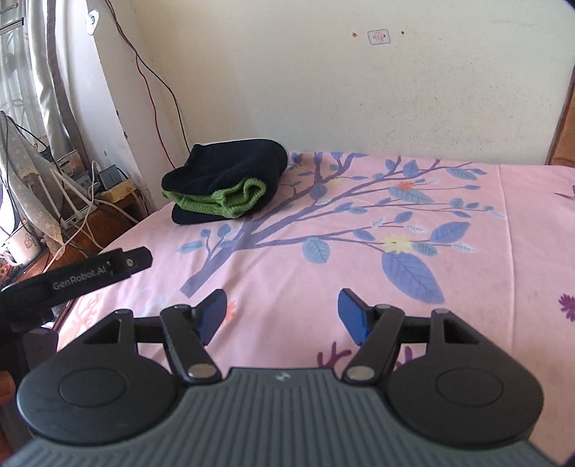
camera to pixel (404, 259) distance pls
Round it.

Roughly 20 cm.

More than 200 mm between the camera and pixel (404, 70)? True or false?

True

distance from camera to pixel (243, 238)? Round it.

Around 31 cm.

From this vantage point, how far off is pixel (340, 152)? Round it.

About 45 cm.

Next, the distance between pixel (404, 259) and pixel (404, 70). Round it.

Around 29 cm, point to point.

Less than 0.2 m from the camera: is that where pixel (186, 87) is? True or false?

False

